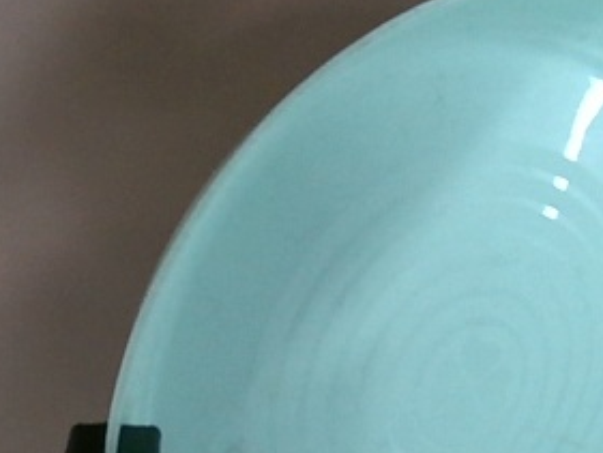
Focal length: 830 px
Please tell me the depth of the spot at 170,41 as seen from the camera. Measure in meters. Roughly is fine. The camera is 0.28 m from the spot at 170,41.
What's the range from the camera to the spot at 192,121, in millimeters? I'd say 290 mm.
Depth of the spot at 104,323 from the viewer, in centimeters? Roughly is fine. About 31 cm.
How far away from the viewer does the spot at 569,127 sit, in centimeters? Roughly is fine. Around 19 cm.
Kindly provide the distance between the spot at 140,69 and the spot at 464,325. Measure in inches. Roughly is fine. Just about 6 in.
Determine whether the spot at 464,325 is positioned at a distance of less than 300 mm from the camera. yes
